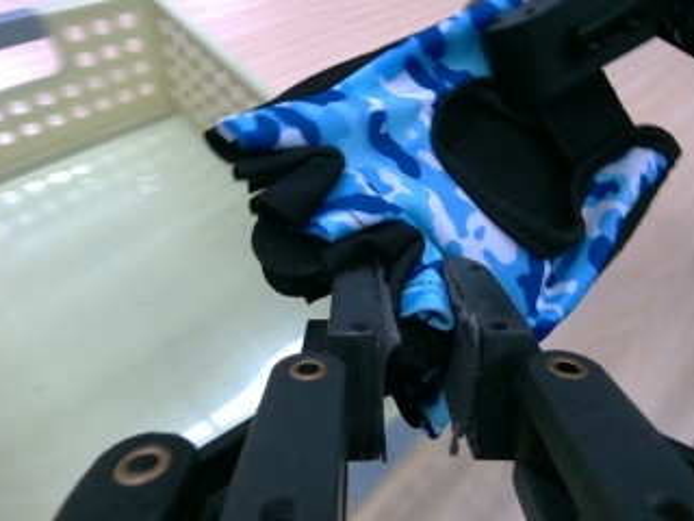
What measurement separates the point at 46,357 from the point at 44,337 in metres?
0.011

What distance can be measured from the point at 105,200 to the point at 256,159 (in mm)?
238

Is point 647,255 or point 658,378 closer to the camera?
point 658,378

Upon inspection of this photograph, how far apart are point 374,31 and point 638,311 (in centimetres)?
34.9

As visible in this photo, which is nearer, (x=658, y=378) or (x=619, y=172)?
(x=619, y=172)

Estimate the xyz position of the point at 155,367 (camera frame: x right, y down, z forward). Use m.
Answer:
(-0.096, 0.054, 0.239)

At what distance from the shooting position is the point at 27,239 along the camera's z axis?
27.0 centimetres

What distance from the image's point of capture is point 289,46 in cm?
42.3

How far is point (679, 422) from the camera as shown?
0.260 metres

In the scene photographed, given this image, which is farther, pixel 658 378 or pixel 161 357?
pixel 658 378

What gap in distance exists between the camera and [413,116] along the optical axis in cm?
12.0

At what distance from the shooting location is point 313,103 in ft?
0.375

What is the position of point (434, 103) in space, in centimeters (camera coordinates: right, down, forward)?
(2.3, -4.1, 12.1)

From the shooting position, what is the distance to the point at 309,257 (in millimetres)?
86

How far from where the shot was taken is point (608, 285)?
31.2cm

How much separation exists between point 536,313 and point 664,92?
48.9 cm

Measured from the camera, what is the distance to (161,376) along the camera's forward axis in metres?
0.237
